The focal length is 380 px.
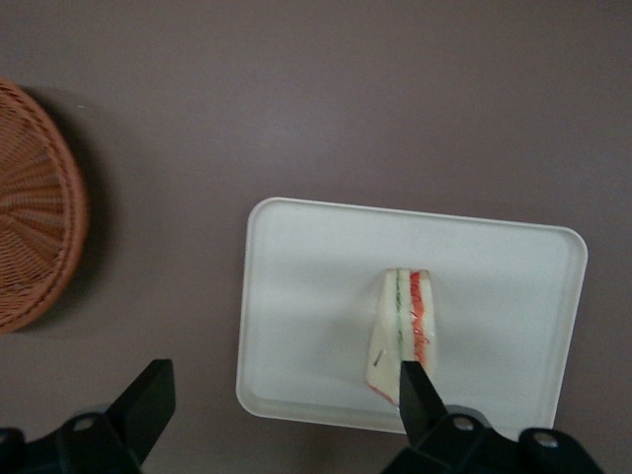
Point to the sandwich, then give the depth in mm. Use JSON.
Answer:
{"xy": [404, 337], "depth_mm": 396}

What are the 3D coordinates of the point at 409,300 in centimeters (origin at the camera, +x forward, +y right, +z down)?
(41.6, 9.8, 6.3)

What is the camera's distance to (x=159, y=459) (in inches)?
19.20

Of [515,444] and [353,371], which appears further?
[353,371]

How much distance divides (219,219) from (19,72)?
27.6 cm

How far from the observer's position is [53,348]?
47.2cm

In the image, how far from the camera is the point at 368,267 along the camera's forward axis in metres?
0.44

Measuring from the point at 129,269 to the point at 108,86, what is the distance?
0.686ft

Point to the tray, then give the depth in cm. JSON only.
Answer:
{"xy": [307, 297], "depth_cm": 44.9}

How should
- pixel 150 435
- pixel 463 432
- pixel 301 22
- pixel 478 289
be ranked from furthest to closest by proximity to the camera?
pixel 478 289
pixel 301 22
pixel 150 435
pixel 463 432

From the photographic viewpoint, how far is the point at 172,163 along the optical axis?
43.6 cm

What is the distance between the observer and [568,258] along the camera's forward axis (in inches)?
16.89

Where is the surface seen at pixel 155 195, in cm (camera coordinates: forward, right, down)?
(44.1, -18.9, -5.5)

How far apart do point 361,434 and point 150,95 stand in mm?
470

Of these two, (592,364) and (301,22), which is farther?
(592,364)

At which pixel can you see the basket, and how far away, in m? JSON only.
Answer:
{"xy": [35, 207], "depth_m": 0.434}

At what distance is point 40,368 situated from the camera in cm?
47.7

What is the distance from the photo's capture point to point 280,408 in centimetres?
46.8

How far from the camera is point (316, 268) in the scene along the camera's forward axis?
1.456 ft

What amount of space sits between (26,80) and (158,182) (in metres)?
0.18
